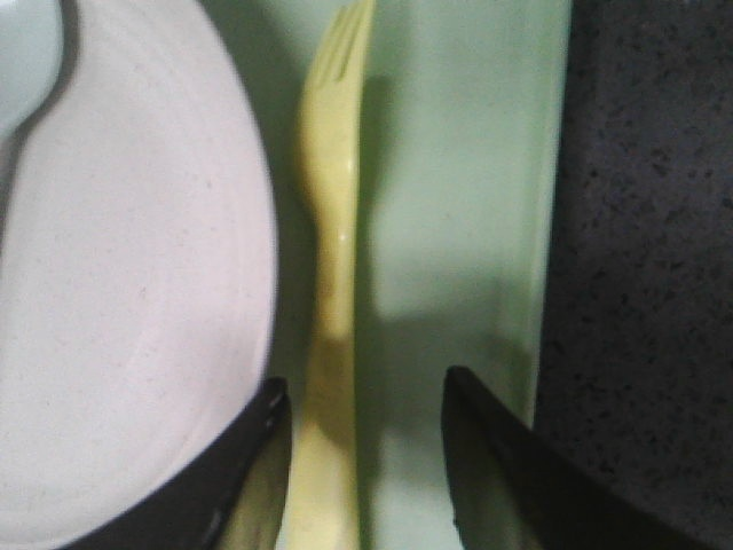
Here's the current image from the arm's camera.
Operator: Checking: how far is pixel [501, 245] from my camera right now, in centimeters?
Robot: Roughly 14 cm.
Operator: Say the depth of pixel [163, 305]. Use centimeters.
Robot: Roughly 15 cm.
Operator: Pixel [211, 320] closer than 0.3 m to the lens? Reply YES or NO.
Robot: YES.
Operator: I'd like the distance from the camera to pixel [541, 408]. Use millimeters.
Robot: Roughly 138 mm.
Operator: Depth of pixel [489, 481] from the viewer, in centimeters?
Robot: Roughly 8 cm.
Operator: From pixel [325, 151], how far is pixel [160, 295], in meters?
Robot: Roughly 0.06 m.
